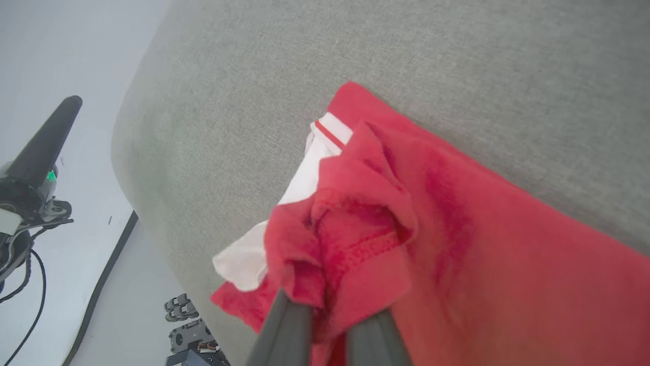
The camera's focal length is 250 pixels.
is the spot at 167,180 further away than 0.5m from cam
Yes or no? No.
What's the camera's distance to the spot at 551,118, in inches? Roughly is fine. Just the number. 5
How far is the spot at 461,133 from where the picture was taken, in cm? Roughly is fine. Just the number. 14
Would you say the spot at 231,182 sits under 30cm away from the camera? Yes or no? Yes.
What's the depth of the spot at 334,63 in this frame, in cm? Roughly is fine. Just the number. 20
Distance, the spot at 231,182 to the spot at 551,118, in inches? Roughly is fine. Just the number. 9
